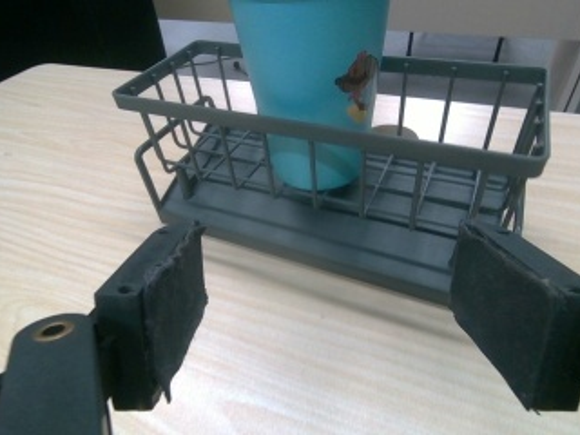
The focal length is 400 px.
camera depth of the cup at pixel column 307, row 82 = 18.4 centimeters.
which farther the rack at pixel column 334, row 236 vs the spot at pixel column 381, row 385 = The rack at pixel column 334, row 236.
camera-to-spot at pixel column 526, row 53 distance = 202.0 centimeters.
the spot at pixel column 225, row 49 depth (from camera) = 28.0 centimeters.
